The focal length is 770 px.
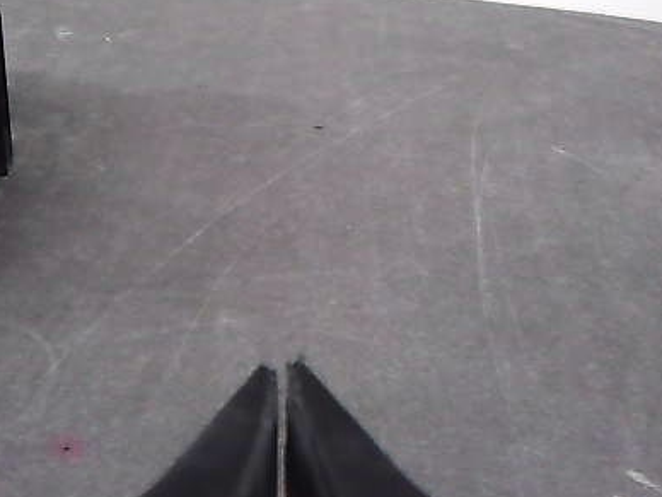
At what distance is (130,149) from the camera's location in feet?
1.312

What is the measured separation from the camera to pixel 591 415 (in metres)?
0.301

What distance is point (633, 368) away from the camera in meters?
0.328

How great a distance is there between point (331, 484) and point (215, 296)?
9.33 inches

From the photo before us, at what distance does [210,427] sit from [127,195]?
283 millimetres

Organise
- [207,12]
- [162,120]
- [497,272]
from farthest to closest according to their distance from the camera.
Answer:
[207,12] > [162,120] > [497,272]

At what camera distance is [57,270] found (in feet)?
1.028

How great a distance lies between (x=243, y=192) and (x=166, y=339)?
0.371 feet

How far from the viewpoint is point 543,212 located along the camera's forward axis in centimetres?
41.7

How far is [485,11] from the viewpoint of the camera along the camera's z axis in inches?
27.31

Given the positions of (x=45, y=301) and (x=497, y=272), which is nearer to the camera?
(x=45, y=301)

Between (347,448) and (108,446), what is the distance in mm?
177

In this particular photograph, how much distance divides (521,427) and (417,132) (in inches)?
8.98

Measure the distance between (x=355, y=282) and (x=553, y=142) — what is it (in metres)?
0.212

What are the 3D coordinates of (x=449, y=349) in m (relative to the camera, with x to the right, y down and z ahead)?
(0.047, 0.040, 0.317)

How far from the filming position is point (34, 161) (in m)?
0.376

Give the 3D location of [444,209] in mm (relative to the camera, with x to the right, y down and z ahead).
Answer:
(59, -20, 403)

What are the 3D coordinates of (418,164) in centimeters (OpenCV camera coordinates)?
(5.0, -4.7, 43.8)

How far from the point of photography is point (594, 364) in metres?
0.325

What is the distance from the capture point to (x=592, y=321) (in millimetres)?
348

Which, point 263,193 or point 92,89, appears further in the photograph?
point 92,89

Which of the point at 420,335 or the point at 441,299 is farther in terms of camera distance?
the point at 441,299

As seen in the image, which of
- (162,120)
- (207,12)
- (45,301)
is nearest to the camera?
(45,301)
